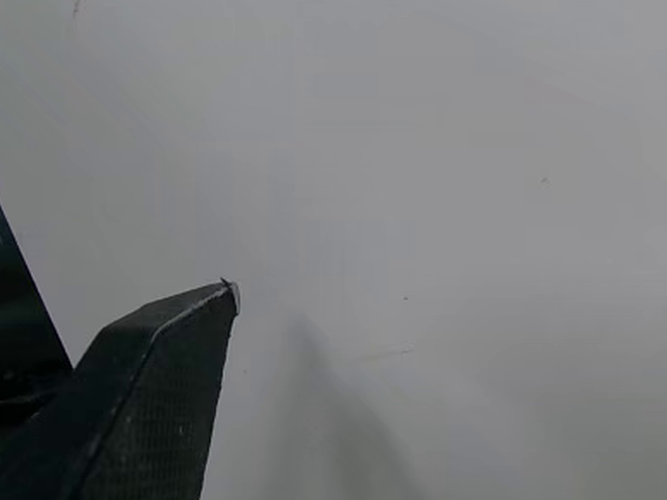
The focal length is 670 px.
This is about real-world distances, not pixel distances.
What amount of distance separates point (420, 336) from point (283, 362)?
0.030 meters

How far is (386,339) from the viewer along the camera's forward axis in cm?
13.8

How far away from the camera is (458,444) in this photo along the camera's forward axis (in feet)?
0.424

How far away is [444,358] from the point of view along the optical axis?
5.26 inches

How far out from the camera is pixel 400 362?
136 mm

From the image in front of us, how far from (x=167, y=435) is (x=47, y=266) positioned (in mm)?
104

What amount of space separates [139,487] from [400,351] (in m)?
0.075

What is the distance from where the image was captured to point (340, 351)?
0.461ft

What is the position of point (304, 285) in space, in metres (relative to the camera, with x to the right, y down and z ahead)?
(-0.006, 0.008, 0.147)

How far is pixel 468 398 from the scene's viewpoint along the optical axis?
5.13 inches

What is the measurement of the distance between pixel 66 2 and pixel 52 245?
8.2 cm

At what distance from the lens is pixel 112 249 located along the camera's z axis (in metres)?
0.164

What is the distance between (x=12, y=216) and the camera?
17.7 cm

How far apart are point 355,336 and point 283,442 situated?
0.026m

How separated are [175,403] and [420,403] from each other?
65 mm

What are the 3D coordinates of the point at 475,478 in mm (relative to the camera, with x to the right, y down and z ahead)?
(27, 44, 126)

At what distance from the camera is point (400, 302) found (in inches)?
5.50

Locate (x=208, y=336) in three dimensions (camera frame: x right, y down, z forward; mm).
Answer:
(-17, 12, 95)
